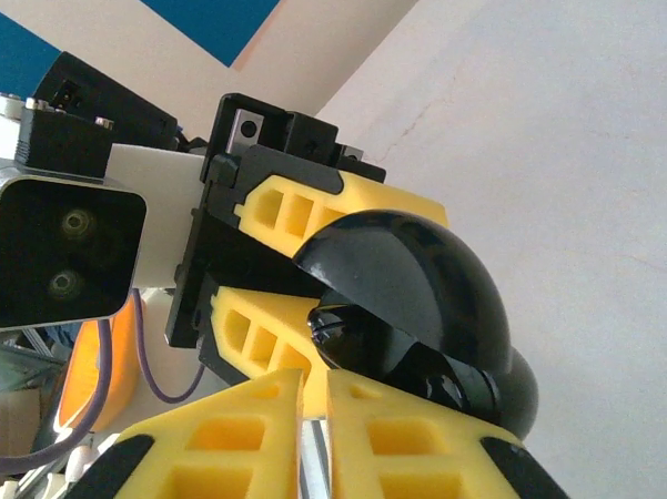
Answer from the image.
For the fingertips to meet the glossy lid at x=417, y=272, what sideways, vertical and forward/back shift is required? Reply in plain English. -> Looks like 0.6 inches to the right, 1.4 inches up and 0.4 inches back.
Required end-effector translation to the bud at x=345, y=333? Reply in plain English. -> Move the gripper 0.2 inches to the right, 0.6 inches up and 0.1 inches forward.
